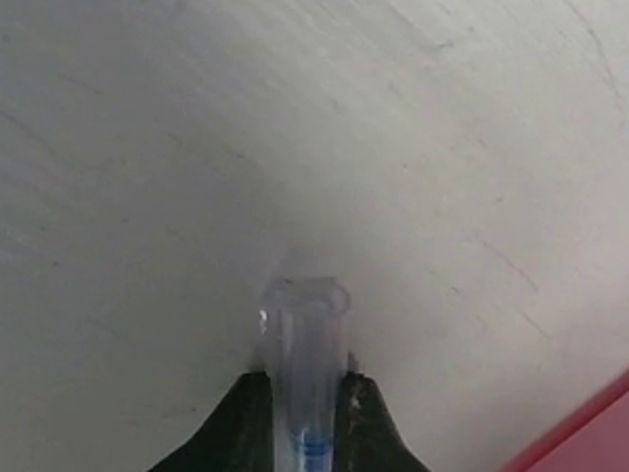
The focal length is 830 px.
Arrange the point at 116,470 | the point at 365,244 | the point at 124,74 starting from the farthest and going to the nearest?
the point at 116,470 > the point at 365,244 > the point at 124,74

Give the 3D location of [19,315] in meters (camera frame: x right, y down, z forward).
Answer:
(-0.047, 0.013, 0.133)

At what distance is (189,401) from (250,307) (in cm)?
2.4

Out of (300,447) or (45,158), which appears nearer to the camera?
(45,158)

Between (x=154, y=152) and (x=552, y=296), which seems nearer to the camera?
(x=154, y=152)

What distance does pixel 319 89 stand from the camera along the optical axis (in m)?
0.12

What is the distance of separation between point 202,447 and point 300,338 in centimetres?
4.0

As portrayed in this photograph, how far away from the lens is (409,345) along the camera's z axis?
0.15m

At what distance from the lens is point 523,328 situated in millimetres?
149

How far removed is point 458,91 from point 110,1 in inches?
1.97

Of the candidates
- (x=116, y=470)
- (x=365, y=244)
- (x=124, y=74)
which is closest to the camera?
(x=124, y=74)

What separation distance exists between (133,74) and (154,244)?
27 mm

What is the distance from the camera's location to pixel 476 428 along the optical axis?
0.16 metres

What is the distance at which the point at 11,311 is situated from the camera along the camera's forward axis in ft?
0.43

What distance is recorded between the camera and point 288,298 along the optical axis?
0.14 m

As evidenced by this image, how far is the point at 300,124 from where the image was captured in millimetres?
122

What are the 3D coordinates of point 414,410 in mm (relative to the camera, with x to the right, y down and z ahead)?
(19, 34, 157)

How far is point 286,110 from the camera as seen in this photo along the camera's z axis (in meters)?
0.12

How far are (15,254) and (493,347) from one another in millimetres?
84

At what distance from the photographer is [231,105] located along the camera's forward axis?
0.12 meters

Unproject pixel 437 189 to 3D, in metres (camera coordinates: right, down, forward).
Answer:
(0.019, -0.007, 0.131)

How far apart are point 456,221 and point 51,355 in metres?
0.07
